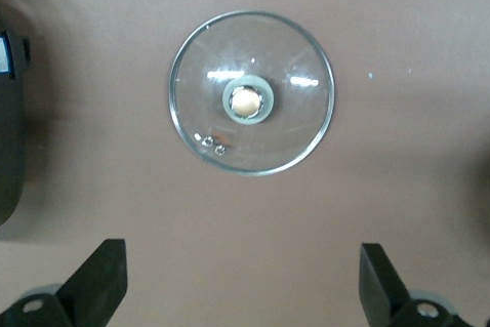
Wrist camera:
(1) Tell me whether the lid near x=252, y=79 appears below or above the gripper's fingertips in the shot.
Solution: above
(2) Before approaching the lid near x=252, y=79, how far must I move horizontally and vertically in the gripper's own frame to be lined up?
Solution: left 12 mm / up 76 mm
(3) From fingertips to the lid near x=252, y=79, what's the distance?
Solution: roughly 396 mm
